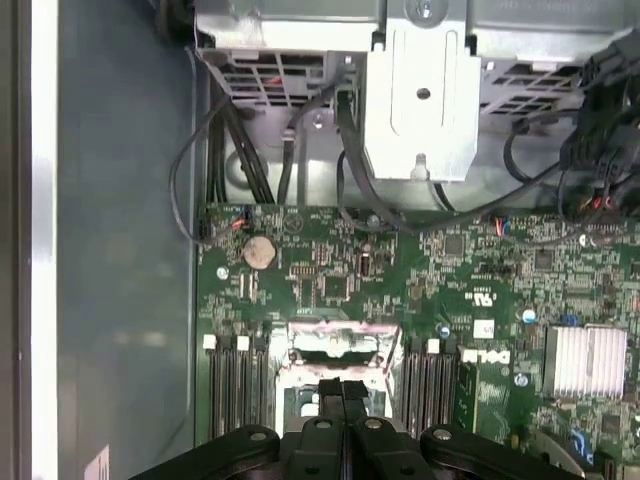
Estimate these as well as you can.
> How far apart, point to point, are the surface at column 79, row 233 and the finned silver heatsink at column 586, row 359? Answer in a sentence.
My estimate is 28.4 cm.
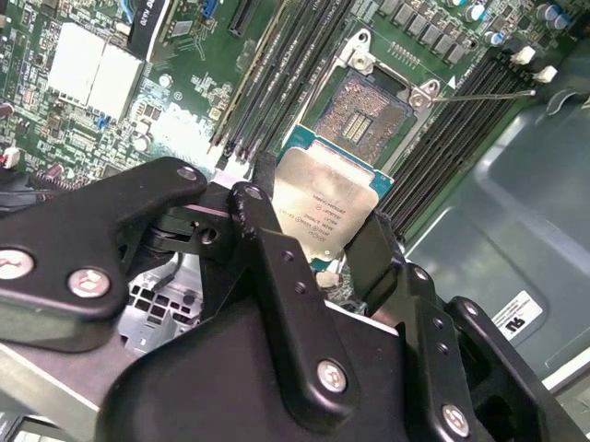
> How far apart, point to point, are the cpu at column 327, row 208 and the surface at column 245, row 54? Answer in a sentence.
My estimate is 13.4 cm.
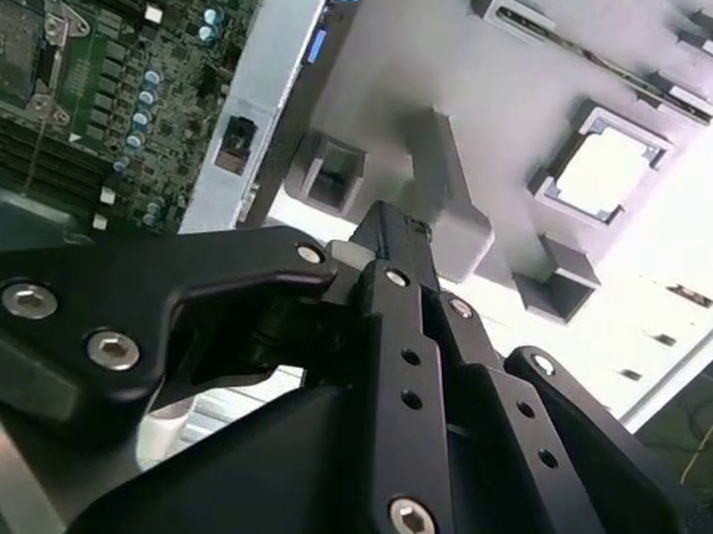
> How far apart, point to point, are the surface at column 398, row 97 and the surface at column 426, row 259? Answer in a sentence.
My estimate is 22.4 cm.
